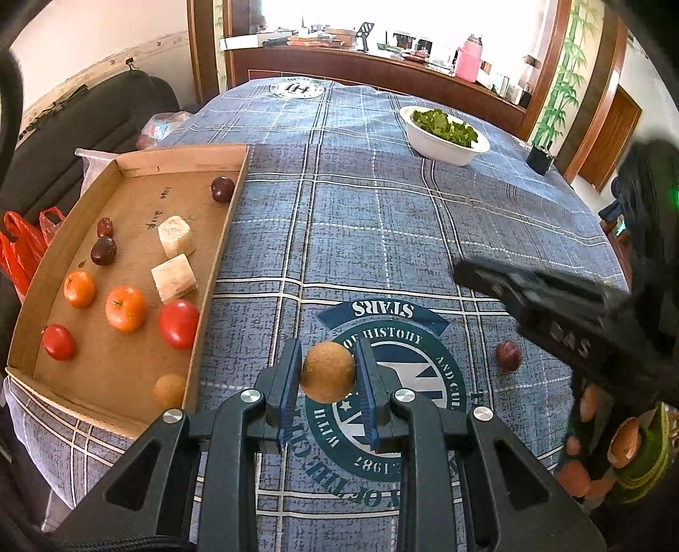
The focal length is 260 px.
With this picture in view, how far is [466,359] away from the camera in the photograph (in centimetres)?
18.1

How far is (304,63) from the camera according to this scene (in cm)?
70.4

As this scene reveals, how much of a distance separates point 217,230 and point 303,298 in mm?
109

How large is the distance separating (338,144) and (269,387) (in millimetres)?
351

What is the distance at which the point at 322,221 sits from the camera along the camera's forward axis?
0.252m

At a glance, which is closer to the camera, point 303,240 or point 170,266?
point 170,266

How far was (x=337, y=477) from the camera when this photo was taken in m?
0.128

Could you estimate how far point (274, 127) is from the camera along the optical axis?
1.224ft

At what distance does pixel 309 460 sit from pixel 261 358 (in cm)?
7.7

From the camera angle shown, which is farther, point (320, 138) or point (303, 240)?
point (320, 138)

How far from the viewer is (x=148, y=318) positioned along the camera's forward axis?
0.172m

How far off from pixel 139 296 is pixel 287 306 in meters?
0.117

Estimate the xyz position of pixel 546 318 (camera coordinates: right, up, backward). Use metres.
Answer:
(0.077, -0.014, -0.067)

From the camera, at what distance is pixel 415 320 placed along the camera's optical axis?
199 mm

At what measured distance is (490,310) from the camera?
208mm

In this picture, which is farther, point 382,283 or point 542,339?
point 382,283

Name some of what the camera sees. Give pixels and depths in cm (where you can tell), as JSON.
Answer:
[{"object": "dark sofa", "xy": [84, 127]}, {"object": "small dark box", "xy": [540, 158]}, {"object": "table", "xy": [382, 212], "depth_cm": 26.8}, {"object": "cardboard tray", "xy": [217, 248]}, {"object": "dark red plum", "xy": [509, 355], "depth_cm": 17.1}, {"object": "round brown fruit", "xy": [327, 378], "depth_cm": 10.5}]

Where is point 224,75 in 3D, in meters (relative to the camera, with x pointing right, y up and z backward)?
(-0.549, 1.084, -1.013)
